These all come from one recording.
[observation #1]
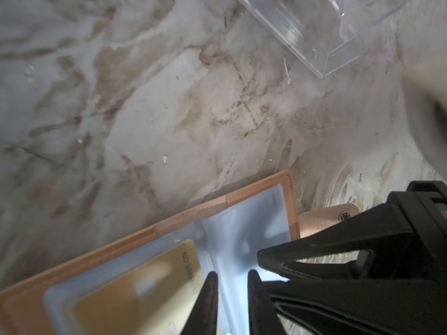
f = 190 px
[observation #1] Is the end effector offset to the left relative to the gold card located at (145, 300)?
Nope.

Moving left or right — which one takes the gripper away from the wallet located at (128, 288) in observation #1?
Right.

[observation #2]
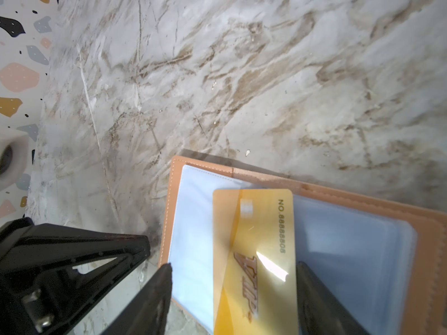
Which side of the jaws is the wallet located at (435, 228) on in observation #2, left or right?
Right.

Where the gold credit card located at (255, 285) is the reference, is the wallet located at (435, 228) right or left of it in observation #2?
Right.

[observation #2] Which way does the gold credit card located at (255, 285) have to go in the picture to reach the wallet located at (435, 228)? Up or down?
Up.

